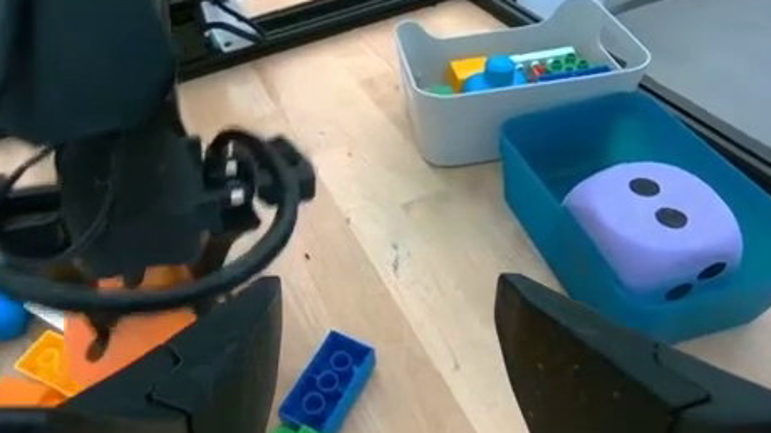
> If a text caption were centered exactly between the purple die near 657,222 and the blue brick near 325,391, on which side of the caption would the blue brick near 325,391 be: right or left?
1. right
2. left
2.
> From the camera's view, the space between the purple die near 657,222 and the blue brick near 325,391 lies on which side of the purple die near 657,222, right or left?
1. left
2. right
1.
